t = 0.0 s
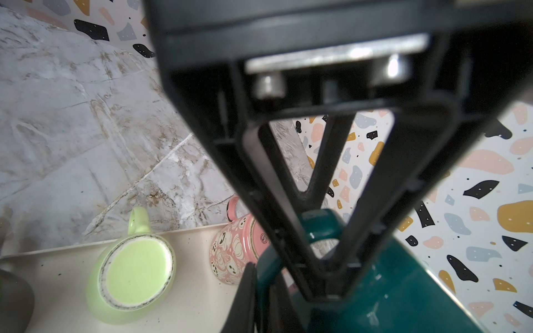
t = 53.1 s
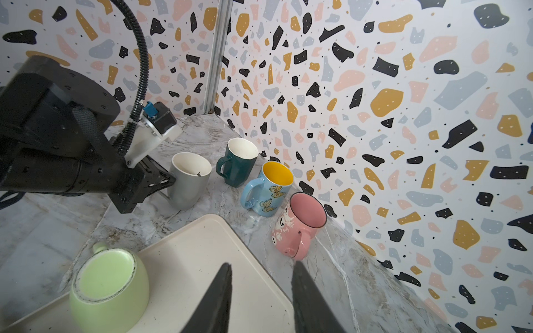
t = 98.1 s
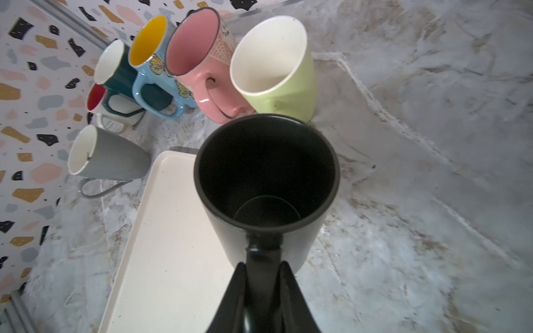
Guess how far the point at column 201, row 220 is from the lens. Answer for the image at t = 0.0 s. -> Estimated at 33 cm.
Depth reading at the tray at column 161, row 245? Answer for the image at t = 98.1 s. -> Maybe 31 cm.
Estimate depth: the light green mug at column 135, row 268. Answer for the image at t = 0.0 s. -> Estimated at 17 cm.
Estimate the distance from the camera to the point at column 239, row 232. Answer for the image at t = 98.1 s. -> The depth is 8 cm.
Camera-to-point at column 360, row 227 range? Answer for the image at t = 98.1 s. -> I'd say 20 cm.
